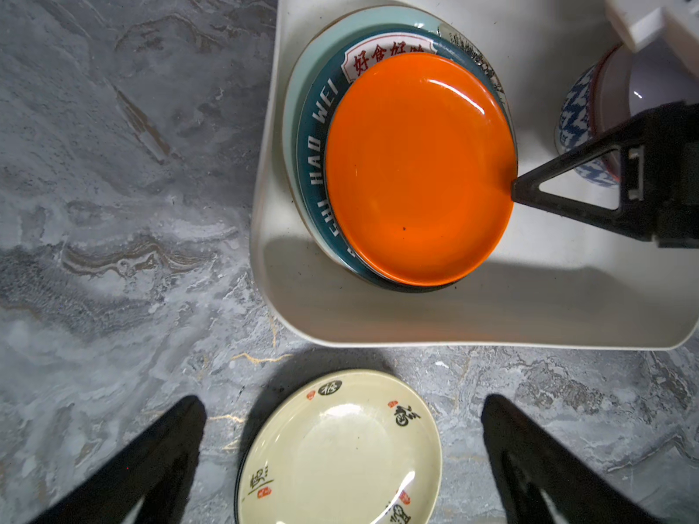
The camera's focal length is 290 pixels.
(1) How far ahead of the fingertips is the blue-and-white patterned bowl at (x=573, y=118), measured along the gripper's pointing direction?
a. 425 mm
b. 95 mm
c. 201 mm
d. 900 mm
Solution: c
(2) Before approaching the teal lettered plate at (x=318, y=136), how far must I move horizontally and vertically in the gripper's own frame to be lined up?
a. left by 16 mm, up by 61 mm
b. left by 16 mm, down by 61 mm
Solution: a
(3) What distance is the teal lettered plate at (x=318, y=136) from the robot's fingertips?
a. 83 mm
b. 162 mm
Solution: b
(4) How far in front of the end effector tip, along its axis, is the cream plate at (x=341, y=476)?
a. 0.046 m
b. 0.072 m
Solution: b
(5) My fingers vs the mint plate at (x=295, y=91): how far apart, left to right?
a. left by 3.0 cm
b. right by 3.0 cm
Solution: a
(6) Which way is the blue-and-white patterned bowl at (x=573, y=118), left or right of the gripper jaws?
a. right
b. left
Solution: a
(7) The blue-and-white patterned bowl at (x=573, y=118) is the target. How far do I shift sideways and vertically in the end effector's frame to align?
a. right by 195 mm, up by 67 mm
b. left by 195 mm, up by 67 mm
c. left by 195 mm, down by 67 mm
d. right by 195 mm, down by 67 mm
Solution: a
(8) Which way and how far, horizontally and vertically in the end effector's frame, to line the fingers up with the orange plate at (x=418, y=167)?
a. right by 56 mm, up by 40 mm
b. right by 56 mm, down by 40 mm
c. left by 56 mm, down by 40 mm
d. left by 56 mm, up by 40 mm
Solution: a
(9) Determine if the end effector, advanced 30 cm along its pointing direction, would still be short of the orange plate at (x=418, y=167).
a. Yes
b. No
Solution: b
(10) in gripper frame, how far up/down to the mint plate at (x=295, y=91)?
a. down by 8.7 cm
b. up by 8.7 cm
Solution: b
